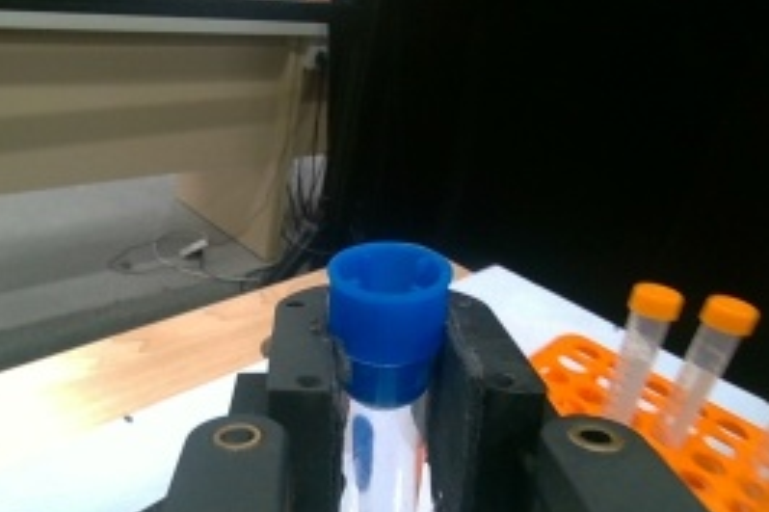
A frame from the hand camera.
Estimate, in the real 3D scene, the distance from the orange cap at 727,313 to the blue cap at 391,276. Use centimetres.
Straight-line distance, the orange cap at 727,313 to the blue cap at 391,276: 26.3 centimeters.
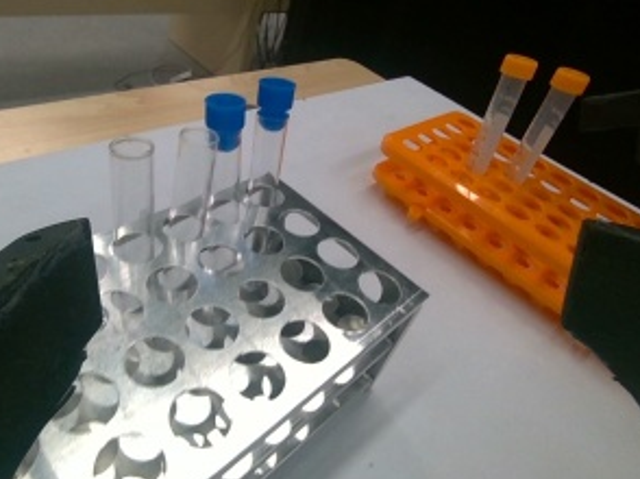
Estimate, in the real 3D scene, the distance from the orange rack at 506,220 to the blue screw cap at 225,103. Use centimetres.
Straight-line distance, the orange rack at 506,220 to the blue screw cap at 225,103: 21.8 centimeters.
